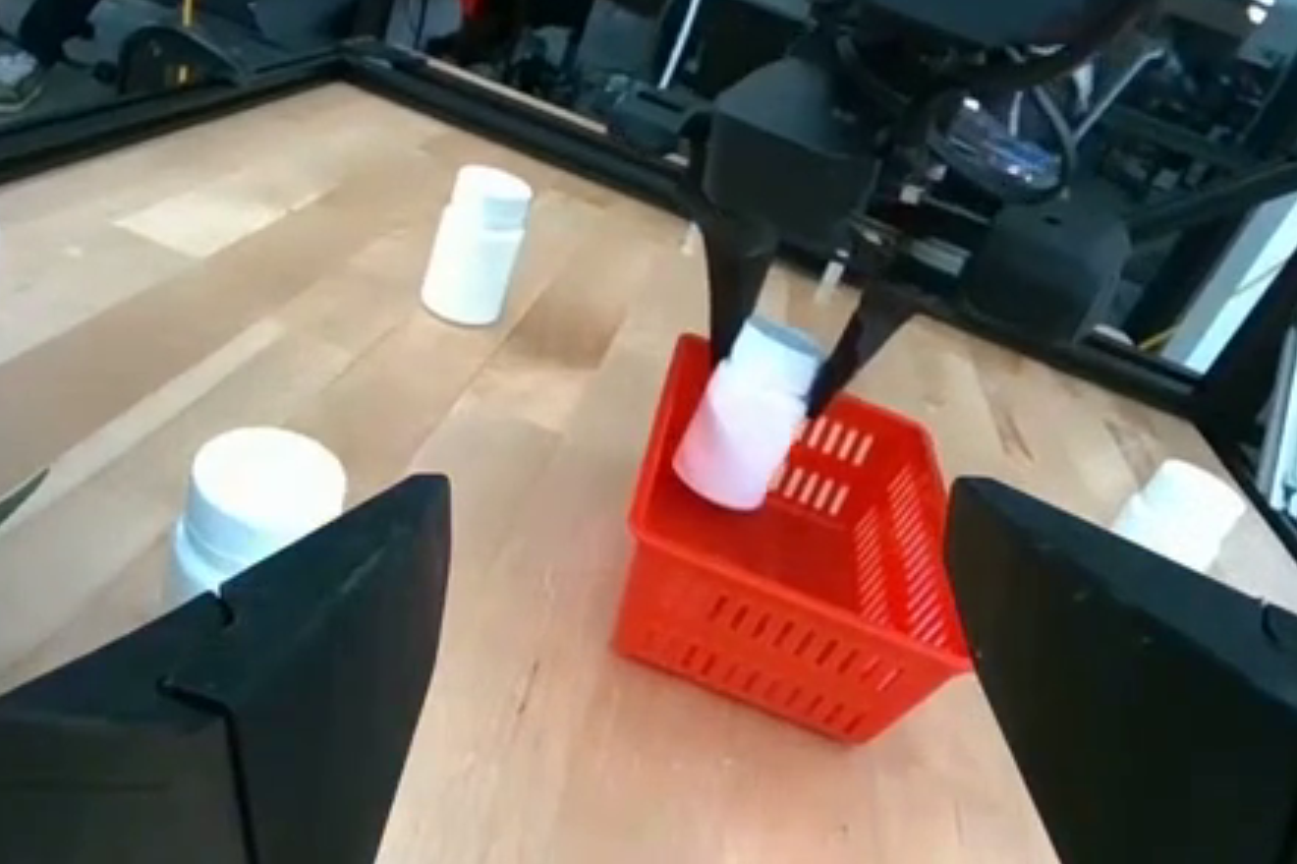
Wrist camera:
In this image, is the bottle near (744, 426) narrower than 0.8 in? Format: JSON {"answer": false}
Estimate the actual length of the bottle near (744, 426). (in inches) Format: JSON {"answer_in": 3.0}
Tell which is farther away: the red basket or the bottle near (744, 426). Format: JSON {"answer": "bottle"}
